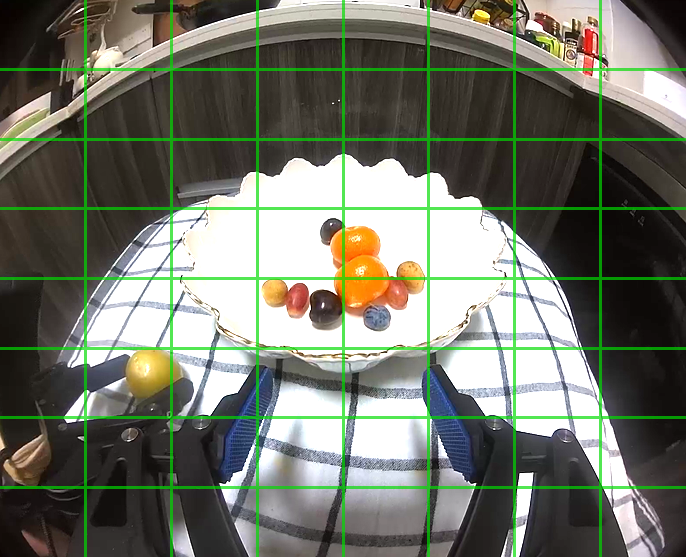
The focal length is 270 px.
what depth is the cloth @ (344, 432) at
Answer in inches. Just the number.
6.2
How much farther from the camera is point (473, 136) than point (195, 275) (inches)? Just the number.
10.8
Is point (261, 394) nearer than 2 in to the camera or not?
no
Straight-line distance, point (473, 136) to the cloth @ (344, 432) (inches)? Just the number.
22.6
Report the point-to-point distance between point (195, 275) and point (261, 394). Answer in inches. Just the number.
5.0
